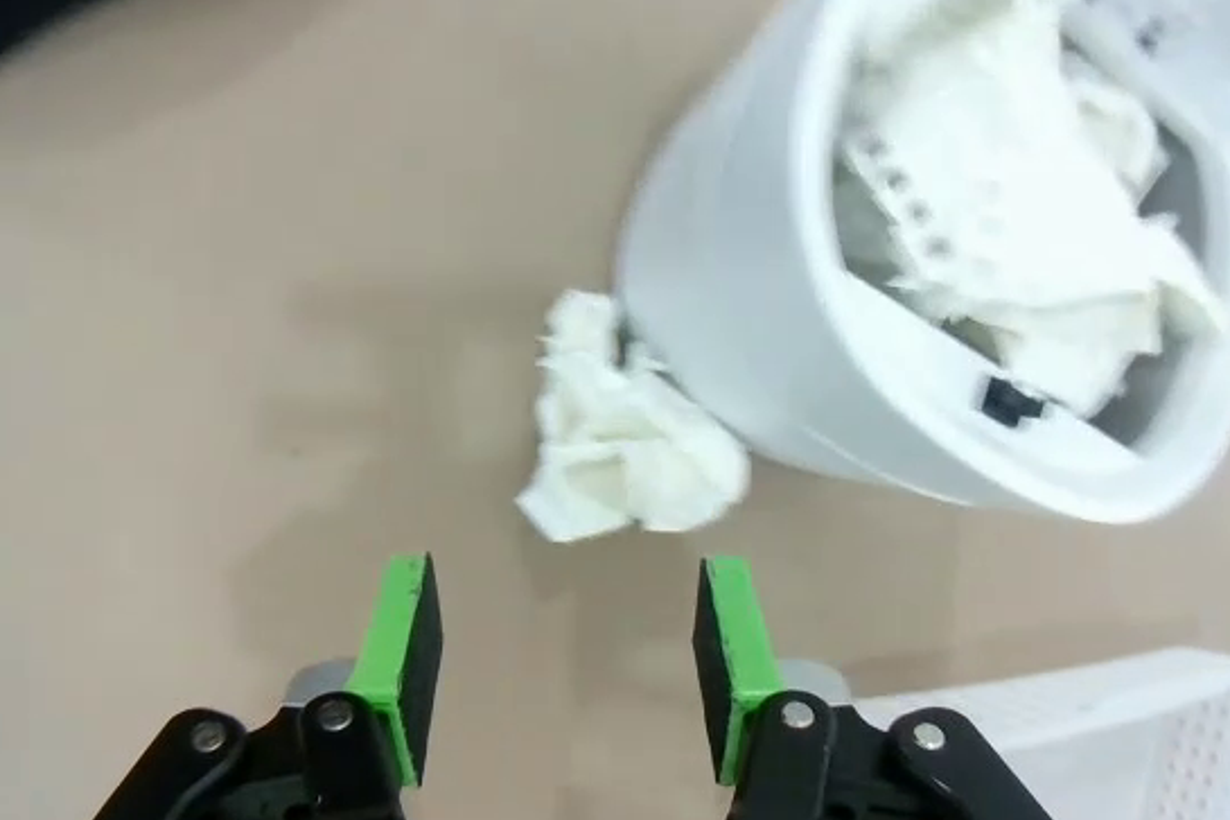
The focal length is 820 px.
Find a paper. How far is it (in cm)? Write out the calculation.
Location: (630, 455)
Edge pixels: (536, 411), (739, 444)
Apparent span = sqrt((739 - 536)**2 + (444 - 411)**2) = 206 px
True span ~ 6.0 cm
Distance = focal length * true span / apparent span = 820 * 6.0 / 206 = 23.9 cm
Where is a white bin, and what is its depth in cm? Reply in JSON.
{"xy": [827, 376], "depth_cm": 14.3}
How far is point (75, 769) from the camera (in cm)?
20.8
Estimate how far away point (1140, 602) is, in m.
0.316
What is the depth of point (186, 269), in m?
0.221
